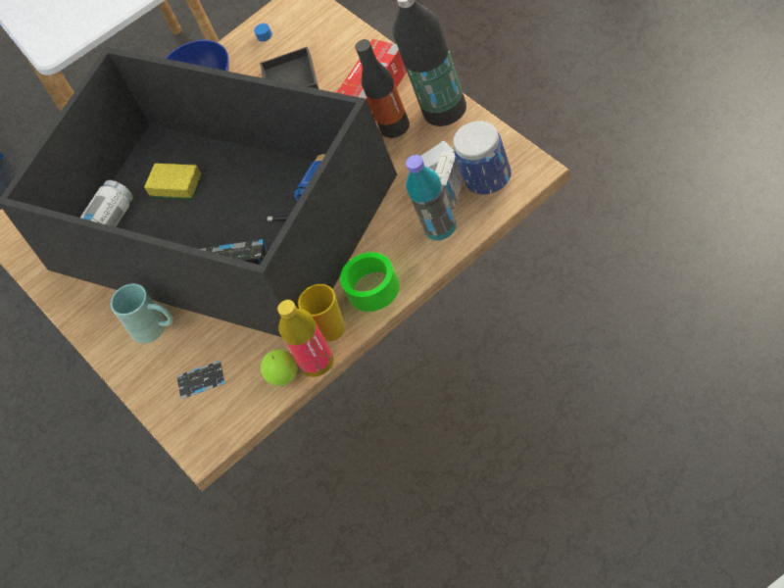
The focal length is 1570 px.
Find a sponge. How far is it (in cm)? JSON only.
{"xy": [173, 181], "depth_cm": 309.4}
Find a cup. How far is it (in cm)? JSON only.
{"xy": [323, 311], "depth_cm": 281.9}
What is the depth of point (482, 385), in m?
3.432
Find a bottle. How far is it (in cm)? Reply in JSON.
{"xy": [381, 93], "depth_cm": 295.7}
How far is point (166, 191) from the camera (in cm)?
309.9
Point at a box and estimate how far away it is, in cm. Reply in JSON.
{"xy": [450, 176], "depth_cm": 287.7}
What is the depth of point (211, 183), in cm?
311.3
